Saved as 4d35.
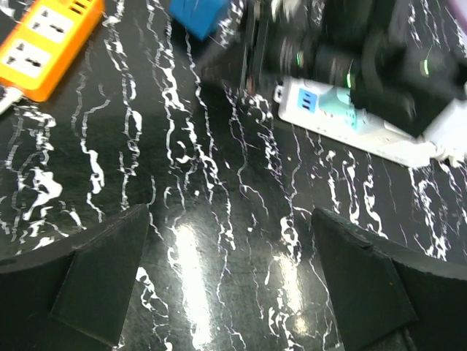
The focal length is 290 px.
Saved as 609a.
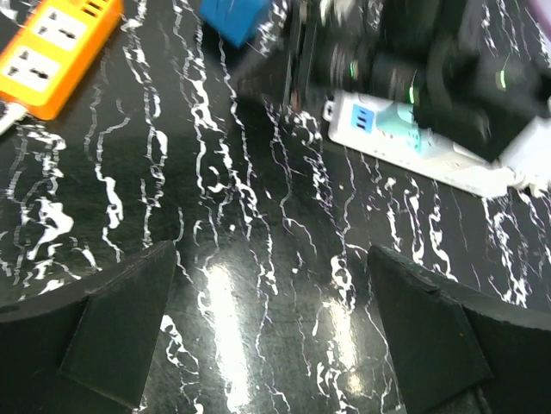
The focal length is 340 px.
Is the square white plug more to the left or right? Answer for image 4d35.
left
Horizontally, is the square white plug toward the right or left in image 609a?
left
